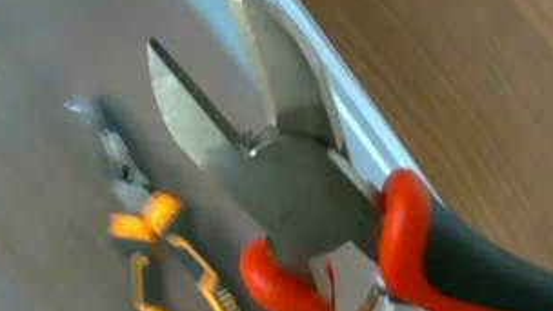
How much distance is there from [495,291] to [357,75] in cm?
26.2

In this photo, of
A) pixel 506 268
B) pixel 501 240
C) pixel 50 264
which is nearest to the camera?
pixel 506 268

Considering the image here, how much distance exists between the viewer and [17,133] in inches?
12.38

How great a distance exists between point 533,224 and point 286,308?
11.33 inches

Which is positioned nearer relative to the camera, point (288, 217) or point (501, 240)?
point (288, 217)

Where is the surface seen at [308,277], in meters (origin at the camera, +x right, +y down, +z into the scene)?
(0.005, 0.019, 0.090)

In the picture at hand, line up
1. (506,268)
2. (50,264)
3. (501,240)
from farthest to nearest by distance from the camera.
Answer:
(501,240)
(50,264)
(506,268)

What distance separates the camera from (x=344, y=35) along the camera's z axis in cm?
33.8

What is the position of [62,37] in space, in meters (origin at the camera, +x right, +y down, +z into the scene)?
(-0.114, -0.062, 0.324)

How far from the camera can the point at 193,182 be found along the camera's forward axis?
0.32 m

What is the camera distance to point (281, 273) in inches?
3.57

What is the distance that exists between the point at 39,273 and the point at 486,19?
11.25 inches

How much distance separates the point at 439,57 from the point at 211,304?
18.8cm

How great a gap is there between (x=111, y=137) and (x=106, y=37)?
0.181 feet

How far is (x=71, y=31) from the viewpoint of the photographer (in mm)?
325

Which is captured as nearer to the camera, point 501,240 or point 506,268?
point 506,268

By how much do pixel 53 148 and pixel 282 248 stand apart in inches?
9.99

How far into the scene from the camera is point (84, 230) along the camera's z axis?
31.1 centimetres

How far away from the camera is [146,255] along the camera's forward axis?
307mm

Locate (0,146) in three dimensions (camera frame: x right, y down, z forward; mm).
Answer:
(-144, -4, 313)

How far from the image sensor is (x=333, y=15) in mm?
339

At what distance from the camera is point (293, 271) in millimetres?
91

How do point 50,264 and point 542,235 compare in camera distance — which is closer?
point 50,264
